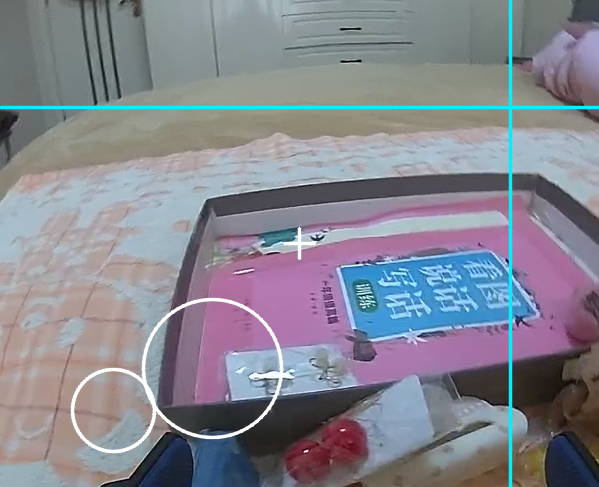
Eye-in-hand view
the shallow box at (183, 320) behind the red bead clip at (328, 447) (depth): 99 millimetres.
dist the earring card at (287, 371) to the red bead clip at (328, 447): 76 millimetres.
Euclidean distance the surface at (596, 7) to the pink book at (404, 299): 2171 millimetres.
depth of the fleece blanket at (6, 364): 263 millimetres.
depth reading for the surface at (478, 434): 156 millimetres.
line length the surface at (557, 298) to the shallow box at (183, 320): 244 millimetres.
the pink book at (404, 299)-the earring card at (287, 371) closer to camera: The earring card.
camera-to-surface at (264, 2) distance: 2369 millimetres.
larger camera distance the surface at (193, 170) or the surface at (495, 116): The surface at (495, 116).
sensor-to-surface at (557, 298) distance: 268 millimetres.
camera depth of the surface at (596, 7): 1555 millimetres.
